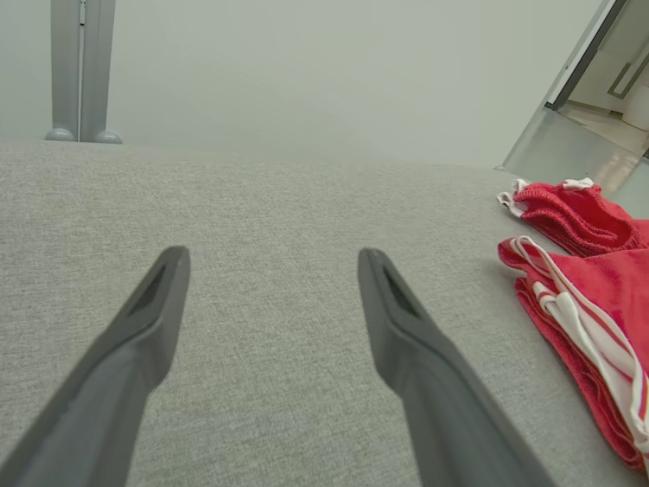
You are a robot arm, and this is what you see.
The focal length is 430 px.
the point at 567,371 distance from viewpoint: 27.6 cm
estimated depth of the point at 432,70: 83.6 cm
the point at 329,17 compared to the point at 247,297, nearer: The point at 247,297
the point at 375,443 camera depth: 18.4 cm
the point at 10,55 depth: 47.1 cm
